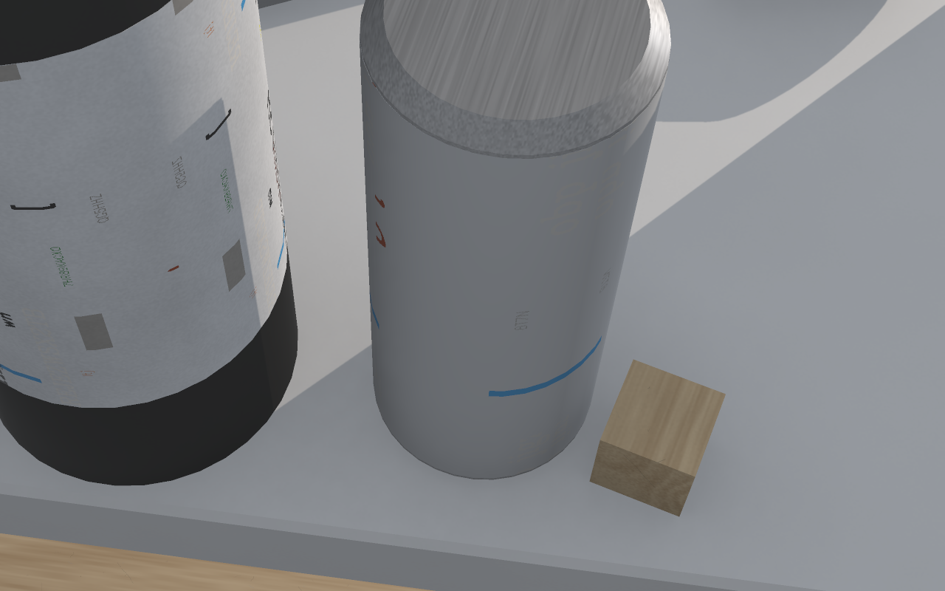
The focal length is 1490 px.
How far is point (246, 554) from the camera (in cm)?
36.1
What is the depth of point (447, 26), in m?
0.25
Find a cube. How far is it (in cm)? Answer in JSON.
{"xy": [655, 437], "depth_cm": 33.4}
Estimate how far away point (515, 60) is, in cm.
24.5
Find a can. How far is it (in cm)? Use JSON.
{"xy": [500, 213], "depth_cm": 25.4}
